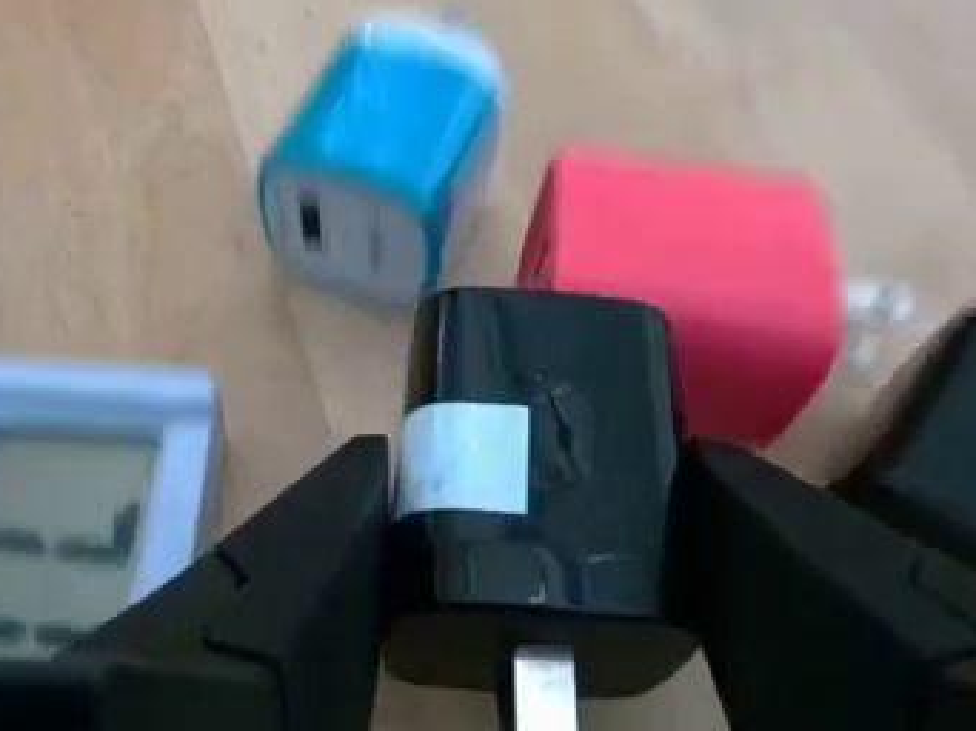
The longest measurement of the blue-and-white plug at pixel (375, 164) is around 1.8 inches.
To grasp the blue-and-white plug at pixel (375, 164), the gripper must open about 1.1 inches.
